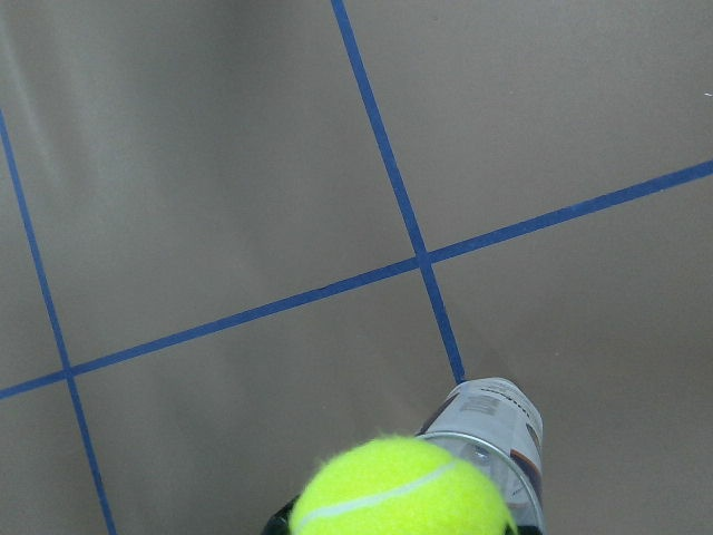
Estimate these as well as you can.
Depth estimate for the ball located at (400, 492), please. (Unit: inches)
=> 5.5 in.
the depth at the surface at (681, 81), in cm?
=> 37.5 cm.
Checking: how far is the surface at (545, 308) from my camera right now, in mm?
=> 408 mm.
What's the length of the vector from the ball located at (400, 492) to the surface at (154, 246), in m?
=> 0.437 m.
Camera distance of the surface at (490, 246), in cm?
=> 41.8 cm.
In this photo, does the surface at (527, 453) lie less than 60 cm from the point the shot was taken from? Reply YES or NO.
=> YES.
